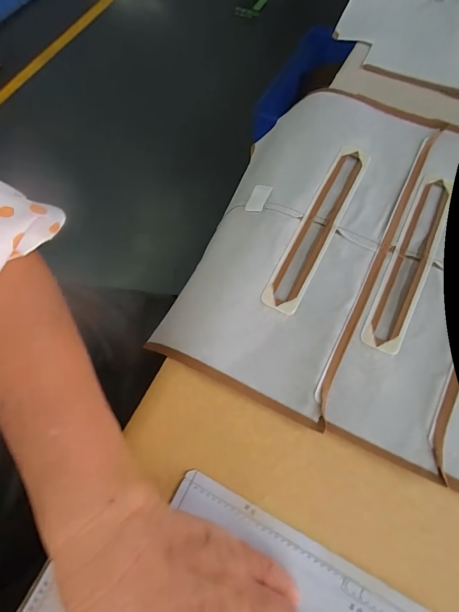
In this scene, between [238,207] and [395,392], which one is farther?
[238,207]

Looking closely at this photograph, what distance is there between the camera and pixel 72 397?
196 millimetres

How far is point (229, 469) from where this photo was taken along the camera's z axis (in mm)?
250

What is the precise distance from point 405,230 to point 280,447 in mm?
226

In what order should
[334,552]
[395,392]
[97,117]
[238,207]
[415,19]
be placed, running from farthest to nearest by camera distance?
[97,117] → [415,19] → [238,207] → [395,392] → [334,552]

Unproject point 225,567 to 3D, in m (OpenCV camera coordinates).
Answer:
(-0.002, 0.147, 0.188)

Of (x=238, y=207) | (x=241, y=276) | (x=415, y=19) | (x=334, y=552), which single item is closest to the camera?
(x=334, y=552)

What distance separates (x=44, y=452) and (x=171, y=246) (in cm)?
110.4

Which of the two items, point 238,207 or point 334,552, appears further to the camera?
point 238,207

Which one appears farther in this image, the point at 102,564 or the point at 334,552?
the point at 334,552

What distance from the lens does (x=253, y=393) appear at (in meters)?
0.267

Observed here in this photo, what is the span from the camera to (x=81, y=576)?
0.162m

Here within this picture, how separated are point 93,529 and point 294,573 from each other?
0.469 ft

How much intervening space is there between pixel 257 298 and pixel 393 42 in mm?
380

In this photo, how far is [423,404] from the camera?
0.851 feet

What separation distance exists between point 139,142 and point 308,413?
6.618ft

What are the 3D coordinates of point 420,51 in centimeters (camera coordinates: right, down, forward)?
(22.8, -30.4, 39.9)

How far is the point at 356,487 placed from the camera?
0.245m

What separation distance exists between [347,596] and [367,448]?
0.309 ft

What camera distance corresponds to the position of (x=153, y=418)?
0.266 meters

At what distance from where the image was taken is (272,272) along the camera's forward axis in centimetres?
30.1

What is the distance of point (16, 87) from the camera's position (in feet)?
4.791

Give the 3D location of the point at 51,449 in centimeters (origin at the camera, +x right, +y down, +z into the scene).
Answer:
(-9.6, 7.7, 18.0)
